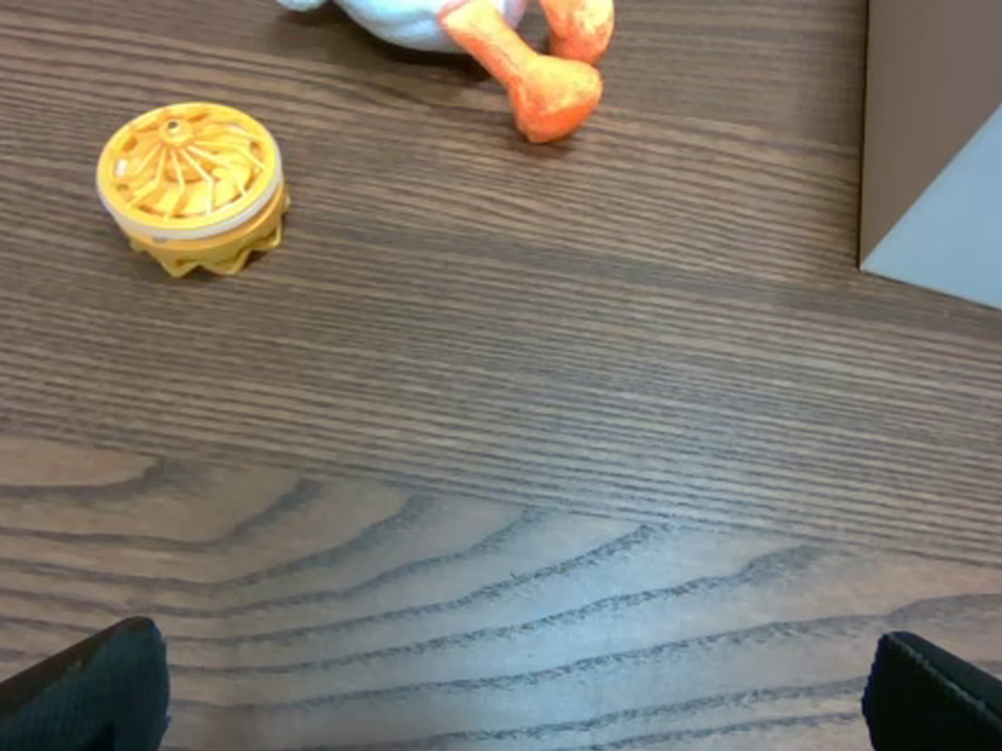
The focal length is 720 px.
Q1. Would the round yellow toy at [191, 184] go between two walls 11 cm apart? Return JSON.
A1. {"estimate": true}

